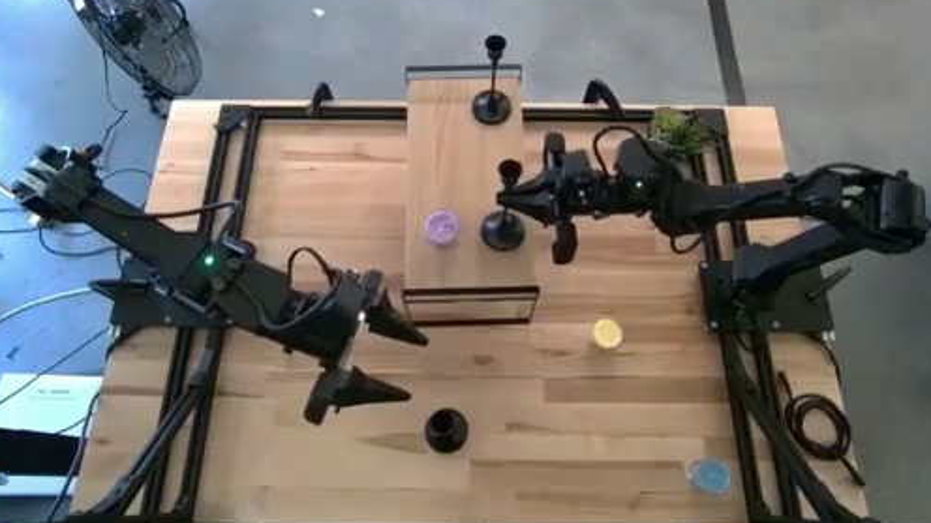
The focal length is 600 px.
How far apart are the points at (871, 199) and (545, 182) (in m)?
0.390
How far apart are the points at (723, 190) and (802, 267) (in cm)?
18.1
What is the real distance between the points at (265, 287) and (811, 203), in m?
0.609
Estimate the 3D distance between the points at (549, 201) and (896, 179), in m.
0.406
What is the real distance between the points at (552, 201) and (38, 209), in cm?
62.2
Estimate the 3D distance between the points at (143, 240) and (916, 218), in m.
0.849
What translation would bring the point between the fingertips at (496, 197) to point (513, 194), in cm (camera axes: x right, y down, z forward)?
2.4, -0.5, -0.4
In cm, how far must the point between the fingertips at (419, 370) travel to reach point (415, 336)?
3.9
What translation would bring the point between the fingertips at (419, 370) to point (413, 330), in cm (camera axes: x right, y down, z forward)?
-0.8, -3.9, 2.2
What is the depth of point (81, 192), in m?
0.646
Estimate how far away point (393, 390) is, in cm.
62.4
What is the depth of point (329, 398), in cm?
57.4
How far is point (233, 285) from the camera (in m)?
0.556
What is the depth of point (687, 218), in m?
0.790
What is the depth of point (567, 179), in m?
0.771
